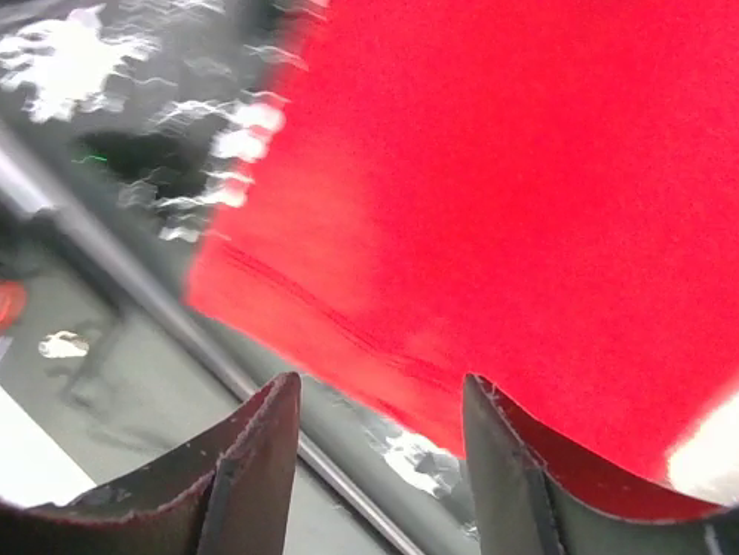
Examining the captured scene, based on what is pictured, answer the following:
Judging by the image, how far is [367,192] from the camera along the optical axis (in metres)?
0.260

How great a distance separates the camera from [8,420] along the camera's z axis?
0.365m

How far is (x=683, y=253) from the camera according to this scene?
217mm

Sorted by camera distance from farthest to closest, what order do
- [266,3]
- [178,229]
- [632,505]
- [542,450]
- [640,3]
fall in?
1. [178,229]
2. [266,3]
3. [640,3]
4. [542,450]
5. [632,505]

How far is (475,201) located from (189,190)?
143 millimetres

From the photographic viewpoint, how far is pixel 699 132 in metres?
0.209

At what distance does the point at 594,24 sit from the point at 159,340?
25.6 centimetres

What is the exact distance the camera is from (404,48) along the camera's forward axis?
0.241m

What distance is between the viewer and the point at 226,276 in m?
0.293

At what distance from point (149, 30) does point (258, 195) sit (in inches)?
3.61

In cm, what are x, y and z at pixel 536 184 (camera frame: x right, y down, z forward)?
(6.7, -3.7, 23.3)

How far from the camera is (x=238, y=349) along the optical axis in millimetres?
306

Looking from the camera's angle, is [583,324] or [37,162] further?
[37,162]

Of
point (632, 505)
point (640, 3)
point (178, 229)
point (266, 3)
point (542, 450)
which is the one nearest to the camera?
point (632, 505)

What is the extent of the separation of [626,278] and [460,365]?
0.263ft

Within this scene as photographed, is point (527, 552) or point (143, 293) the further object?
point (143, 293)

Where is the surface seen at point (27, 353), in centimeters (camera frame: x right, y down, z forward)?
(-20.3, 4.6, 34.6)

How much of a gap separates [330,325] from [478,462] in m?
0.167

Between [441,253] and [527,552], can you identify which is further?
[441,253]

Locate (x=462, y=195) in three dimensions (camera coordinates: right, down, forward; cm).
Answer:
(3.9, -3.4, 24.5)

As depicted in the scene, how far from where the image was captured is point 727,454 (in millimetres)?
237

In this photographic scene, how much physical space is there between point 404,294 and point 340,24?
0.118m

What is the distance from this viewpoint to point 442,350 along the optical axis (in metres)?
0.264
